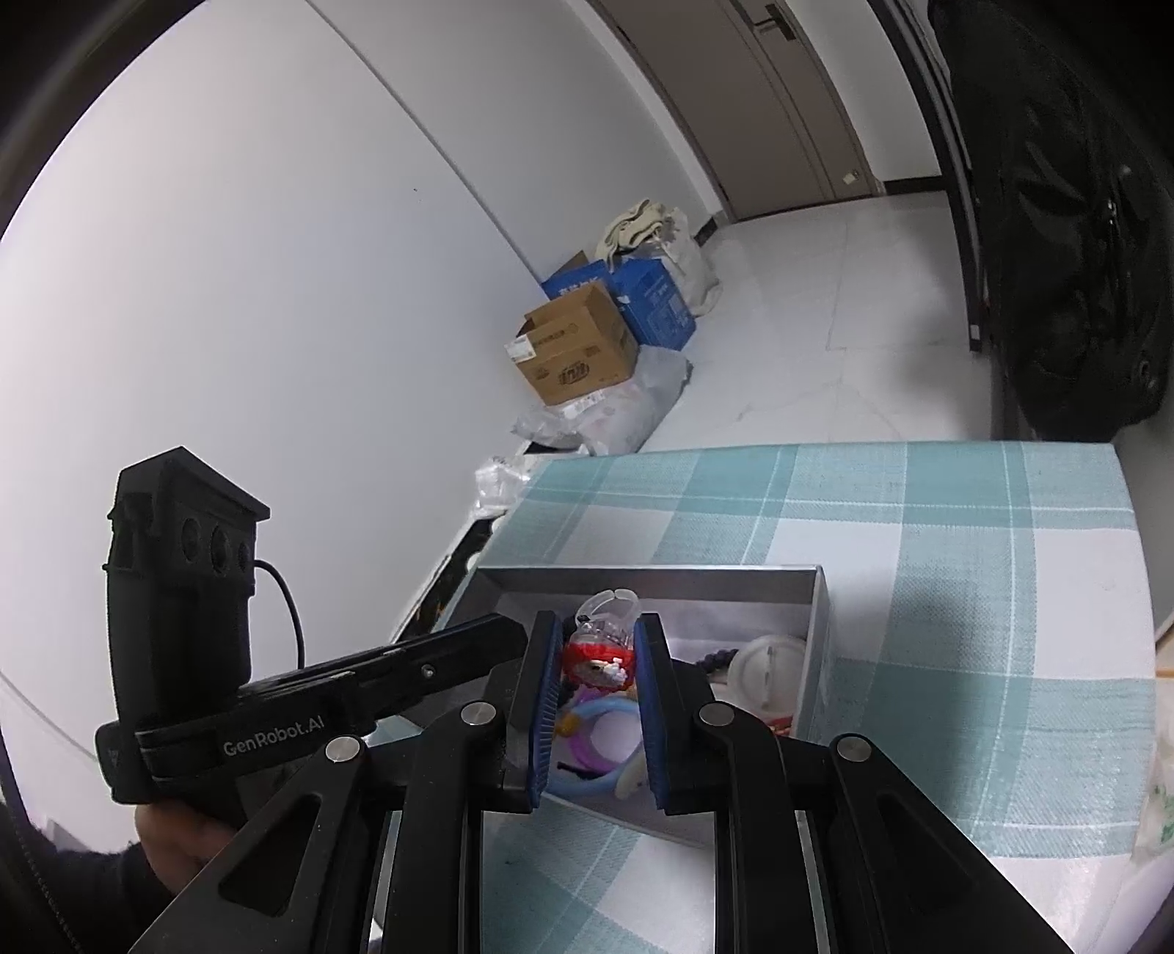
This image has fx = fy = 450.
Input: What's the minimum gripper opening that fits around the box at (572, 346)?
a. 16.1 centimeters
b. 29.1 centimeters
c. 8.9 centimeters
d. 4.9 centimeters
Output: b.
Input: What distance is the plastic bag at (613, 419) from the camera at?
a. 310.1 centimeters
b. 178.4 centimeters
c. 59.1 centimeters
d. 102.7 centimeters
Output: d.
